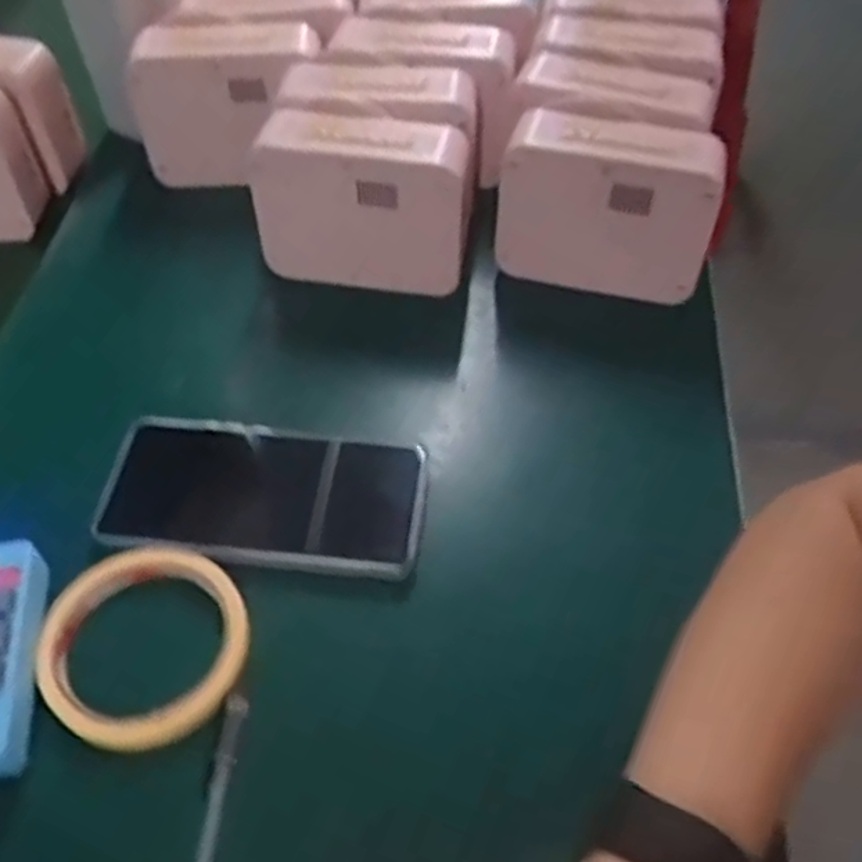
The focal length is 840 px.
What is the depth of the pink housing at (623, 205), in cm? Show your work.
Opposite edges: (498, 184), (718, 215)
Real span: about 13.8 cm
Span in the image = sqrt((718 - 498)^2 + (215 - 184)^2) = 222 px
Depth = focal length * real span / span in the image = 840 * 13.8 / 222 = 52.2 cm
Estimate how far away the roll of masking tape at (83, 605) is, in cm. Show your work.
Opposite edges: (35, 651), (249, 649)
Real span: about 10.0 cm
Span in the image = sqrt((249 - 35)^2 + (651 - 649)^2) = 214 px
Depth = focal length * real span / span in the image = 840 * 10.0 / 214 = 39.3 cm
